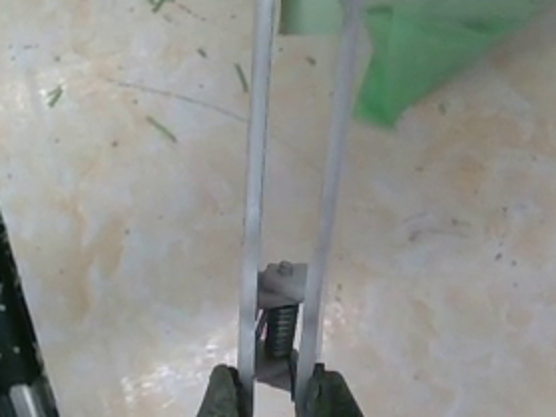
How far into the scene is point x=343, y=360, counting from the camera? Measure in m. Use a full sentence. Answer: In camera coordinates, point x=343, y=360 has a depth of 0.358 metres.
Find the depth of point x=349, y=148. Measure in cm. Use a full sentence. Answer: The depth of point x=349, y=148 is 35.1 centimetres.
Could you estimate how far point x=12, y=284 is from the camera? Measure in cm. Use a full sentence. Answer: Point x=12, y=284 sits 36.4 centimetres from the camera.
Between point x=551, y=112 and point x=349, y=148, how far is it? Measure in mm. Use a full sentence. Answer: The actual distance between point x=349, y=148 and point x=551, y=112 is close to 91 millimetres.
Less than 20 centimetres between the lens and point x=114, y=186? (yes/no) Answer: no
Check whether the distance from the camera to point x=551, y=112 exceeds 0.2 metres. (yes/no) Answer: yes
